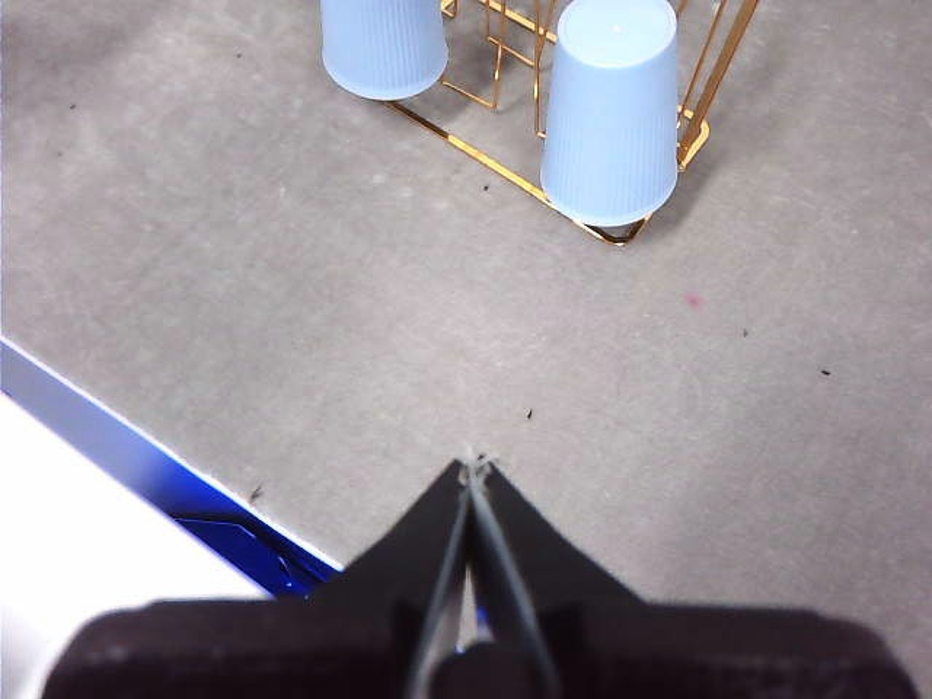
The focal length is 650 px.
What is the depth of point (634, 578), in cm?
35.9
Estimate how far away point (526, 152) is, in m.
0.465
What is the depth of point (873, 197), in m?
0.458
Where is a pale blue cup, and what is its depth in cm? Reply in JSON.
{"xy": [609, 146], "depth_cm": 34.2}
